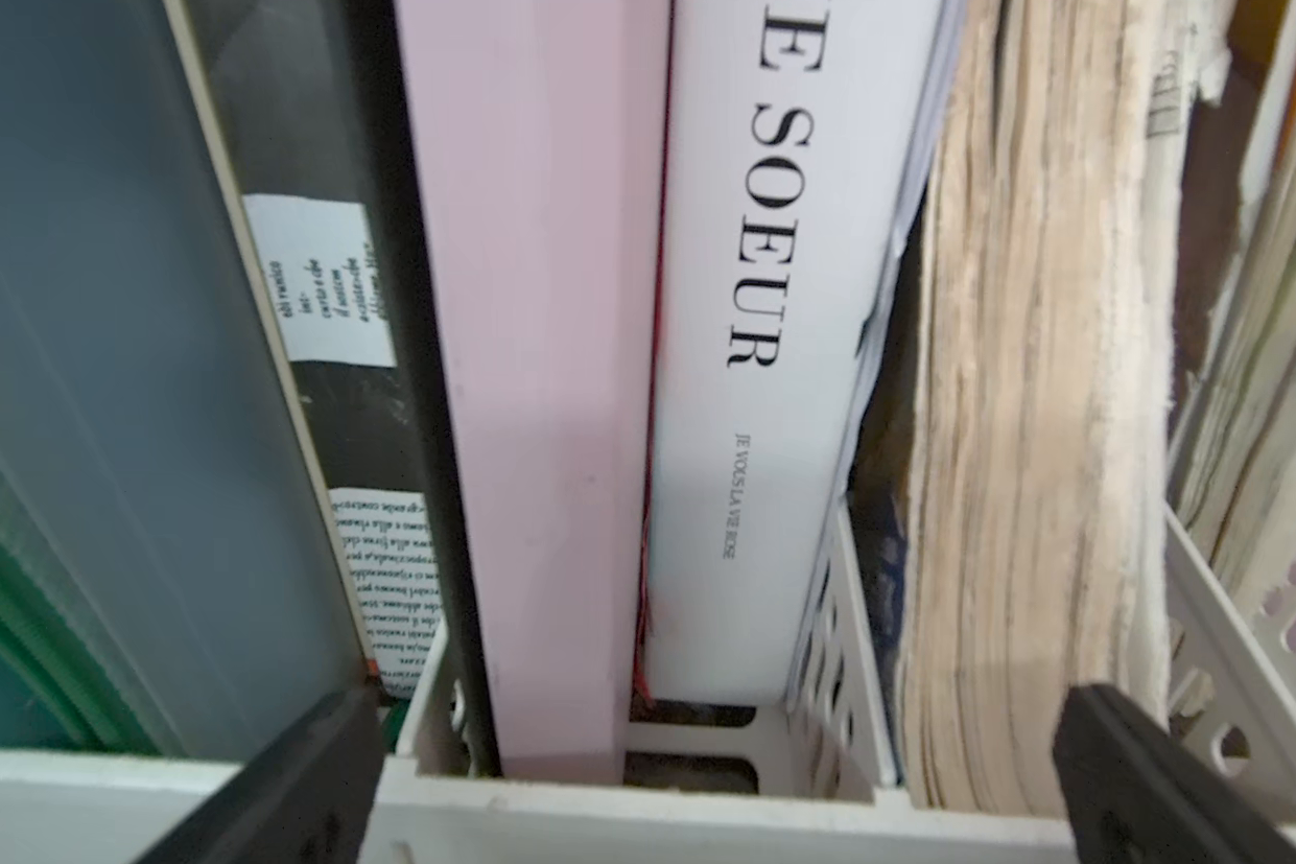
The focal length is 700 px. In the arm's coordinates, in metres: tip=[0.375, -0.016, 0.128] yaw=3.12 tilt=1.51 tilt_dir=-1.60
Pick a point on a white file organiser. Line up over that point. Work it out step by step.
White file organiser: pixel (690, 853)
Where the gripper would land: (701, 850)
Error right in the picture ≈ -0.002 m
Error up in the picture ≈ 0.004 m
Picture right, in the arm's axes = (cos(yaw), sin(yaw)) = (cos(3.12), sin(3.12)) = (-1.000, 0.022)
Picture up, in the arm's axes = (-sin(yaw), cos(yaw)) = (-0.022, -1.000)
Move = error right × picture right + error up × picture up = -0.002 × (-1.000, 0.022) + 0.004 × (-0.022, -1.000) = (0.002, -0.004) m
Goal = tip + move = (0.375, -0.016) + (0.002, -0.004) = (0.377, -0.020) m
Distance to move = √(0.002² + (-0.004)²) = 0.004 m
Lined up before the move (within 0.02 m)? 0.004 < 0.02, so yes
